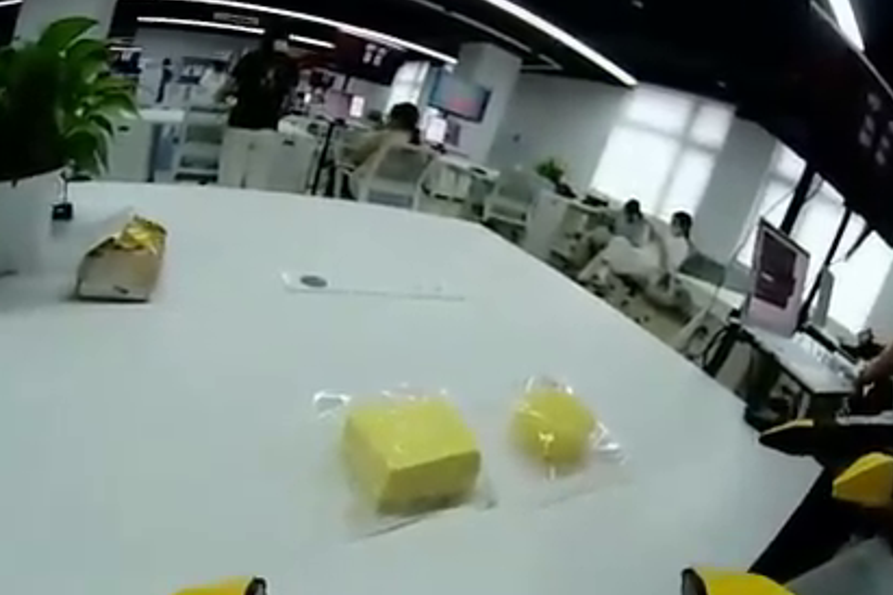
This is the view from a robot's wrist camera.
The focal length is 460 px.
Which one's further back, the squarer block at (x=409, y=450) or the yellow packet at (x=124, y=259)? The yellow packet.
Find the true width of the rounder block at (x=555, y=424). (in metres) 0.079 metres.
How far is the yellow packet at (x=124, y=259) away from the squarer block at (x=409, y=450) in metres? 0.393 metres.
